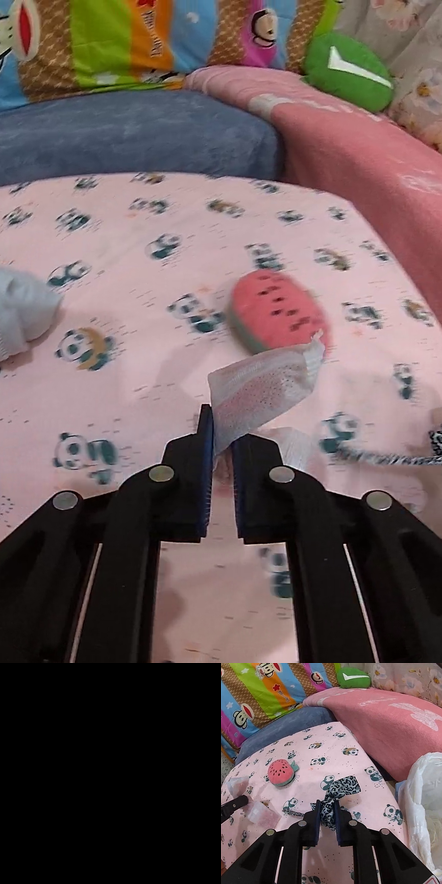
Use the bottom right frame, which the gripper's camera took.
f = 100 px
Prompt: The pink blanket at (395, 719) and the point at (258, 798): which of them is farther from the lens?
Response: the pink blanket at (395, 719)

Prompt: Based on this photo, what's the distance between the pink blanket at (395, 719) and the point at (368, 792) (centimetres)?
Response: ~25.9 centimetres

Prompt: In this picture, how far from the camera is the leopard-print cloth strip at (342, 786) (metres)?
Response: ~0.125 metres

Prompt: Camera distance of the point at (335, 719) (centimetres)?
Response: ~65.6 centimetres

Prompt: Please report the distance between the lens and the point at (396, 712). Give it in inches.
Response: ~9.9 inches

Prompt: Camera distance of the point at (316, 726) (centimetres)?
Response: ~38.4 centimetres

